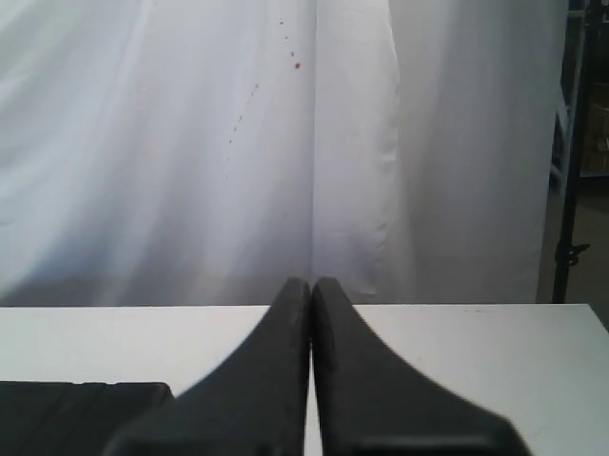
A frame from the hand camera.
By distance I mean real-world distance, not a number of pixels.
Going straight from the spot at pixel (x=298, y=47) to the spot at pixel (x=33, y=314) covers 23.3 inches.
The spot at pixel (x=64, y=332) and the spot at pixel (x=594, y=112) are 117.7 inches apart.
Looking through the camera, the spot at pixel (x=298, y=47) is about 29.3 inches away.
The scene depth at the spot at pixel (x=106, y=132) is 32.4 inches.
